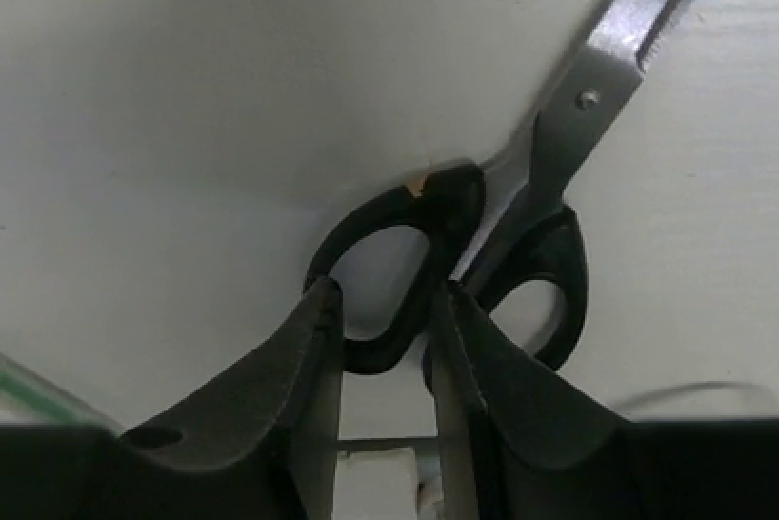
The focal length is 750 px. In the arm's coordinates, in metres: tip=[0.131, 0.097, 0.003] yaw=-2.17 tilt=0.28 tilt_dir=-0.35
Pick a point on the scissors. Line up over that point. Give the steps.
Scissors: at (498, 227)
Going straight down, the gripper lands at: (392, 234)
Gap right in the picture ≈ 0.023 m
Gap up in the picture ≈ 0.001 m
Picture right, in the arm's axes = (cos(yaw), sin(yaw)) = (cos(-2.17), sin(-2.17)) = (-0.564, -0.826)
Picture up, in the arm's axes = (-sin(yaw), cos(yaw)) = (0.826, -0.564)
Move = gap right · picture right + gap up · picture up = 0.023 · (-0.564, -0.826) + 0.001 · (0.826, -0.564) = (-0.012, -0.020) m
New position = tip + move = (0.131, 0.097) + (-0.012, -0.020) = (0.119, 0.077) m
Distance to move = √((-0.012)² + (-0.020)²) = 0.023 m
Lined up before moving (within 0.02 m)? 0.023 ≥ 0.02, so no
